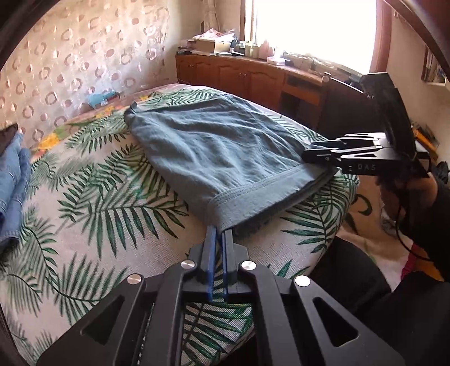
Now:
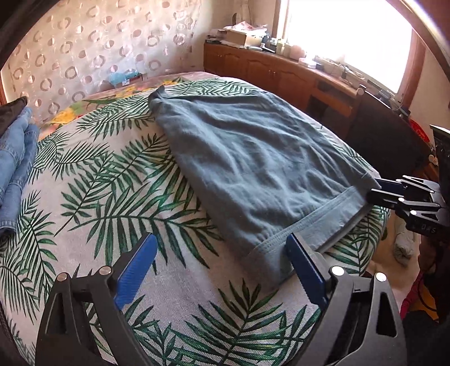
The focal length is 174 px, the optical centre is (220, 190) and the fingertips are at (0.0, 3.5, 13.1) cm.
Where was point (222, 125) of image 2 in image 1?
[185, 128]
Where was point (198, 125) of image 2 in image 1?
[165, 131]
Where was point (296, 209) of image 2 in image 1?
[247, 179]
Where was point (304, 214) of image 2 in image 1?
[255, 181]
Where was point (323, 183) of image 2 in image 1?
[276, 160]
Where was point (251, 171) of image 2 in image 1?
[207, 158]
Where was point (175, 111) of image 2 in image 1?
[146, 122]
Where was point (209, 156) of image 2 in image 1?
[174, 153]
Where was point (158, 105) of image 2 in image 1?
[132, 119]
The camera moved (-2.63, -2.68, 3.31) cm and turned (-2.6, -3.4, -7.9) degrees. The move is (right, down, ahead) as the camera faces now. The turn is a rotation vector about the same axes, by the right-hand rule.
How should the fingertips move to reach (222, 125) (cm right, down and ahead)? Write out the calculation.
In image 1: (185, 128)
Lens distortion: too large to triangulate
Estimated depth: about 21.3 cm
Right of the camera: about 0.2 cm
Down from the camera: about -8.3 cm
From the fingertips = (right, down, depth) - fingertips = (0.2, -8.3, 21.3) - (0.0, 3.5, 13.1) = (0.2, -11.8, 8.2) cm
If I closed now, would that point be between the fingertips? no
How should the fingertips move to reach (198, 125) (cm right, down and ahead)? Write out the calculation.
In image 1: (165, 131)
Lens distortion: too large to triangulate
Estimated depth: about 19.9 cm
Right of the camera: about -2.7 cm
Down from the camera: about -7.7 cm
From the fingertips = (right, down, depth) - fingertips = (-2.7, -7.7, 19.9) - (0.0, 3.5, 13.1) = (-2.7, -11.2, 6.8) cm
If I closed now, would that point be between the fingertips? no
